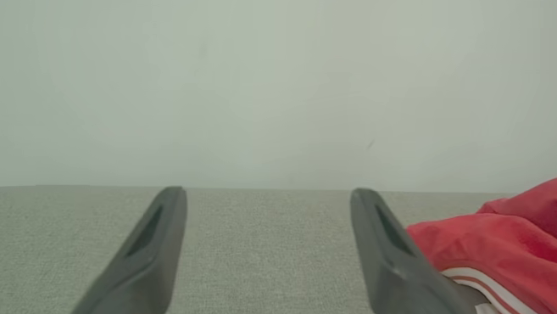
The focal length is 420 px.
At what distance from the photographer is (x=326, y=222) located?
0.40 meters

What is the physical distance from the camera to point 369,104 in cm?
64.0

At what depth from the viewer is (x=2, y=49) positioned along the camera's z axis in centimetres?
53.1

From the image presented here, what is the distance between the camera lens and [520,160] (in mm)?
715

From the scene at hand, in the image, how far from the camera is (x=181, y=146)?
614 millimetres

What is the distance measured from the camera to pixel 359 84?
2.055 ft

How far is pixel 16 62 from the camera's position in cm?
53.9

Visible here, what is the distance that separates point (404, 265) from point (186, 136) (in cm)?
55.6

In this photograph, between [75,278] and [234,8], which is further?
[234,8]

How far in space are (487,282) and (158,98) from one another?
18.54 inches

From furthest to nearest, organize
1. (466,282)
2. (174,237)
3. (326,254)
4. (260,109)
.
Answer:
(260,109)
(326,254)
(466,282)
(174,237)

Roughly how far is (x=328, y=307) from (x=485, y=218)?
134 mm

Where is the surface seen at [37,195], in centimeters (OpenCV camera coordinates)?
(-25.9, 4.1, 42.3)

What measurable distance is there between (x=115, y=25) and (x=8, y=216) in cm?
29.3

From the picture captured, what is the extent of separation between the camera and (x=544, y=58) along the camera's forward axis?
0.66 meters

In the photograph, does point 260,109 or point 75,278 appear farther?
point 260,109

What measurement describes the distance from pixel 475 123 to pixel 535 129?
111mm

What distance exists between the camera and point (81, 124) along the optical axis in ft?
1.90

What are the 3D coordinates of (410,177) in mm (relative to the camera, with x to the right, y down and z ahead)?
(218, 35, 694)

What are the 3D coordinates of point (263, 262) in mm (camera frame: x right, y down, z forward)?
(-12, 85, 328)

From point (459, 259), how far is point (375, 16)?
1.318 ft

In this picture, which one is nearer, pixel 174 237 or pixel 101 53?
pixel 174 237

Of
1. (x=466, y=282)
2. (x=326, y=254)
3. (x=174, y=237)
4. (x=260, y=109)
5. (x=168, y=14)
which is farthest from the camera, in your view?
(x=260, y=109)
